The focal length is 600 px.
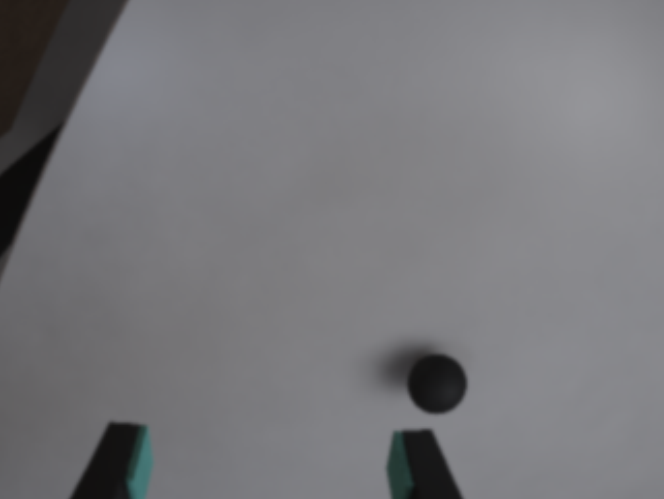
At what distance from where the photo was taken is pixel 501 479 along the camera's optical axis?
15.00 inches

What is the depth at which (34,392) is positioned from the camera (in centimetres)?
32.1

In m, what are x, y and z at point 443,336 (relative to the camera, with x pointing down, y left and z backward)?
(0.047, -0.061, -0.321)

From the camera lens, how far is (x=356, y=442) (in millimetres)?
353

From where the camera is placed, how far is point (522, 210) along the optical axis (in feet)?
0.951

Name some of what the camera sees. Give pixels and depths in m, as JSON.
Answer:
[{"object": "ball", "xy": [437, 384], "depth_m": 0.299}]

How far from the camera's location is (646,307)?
32.4 centimetres

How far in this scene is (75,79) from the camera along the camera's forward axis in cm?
110.2

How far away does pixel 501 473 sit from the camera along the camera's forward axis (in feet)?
1.240

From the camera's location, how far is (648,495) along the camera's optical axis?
1.353 ft
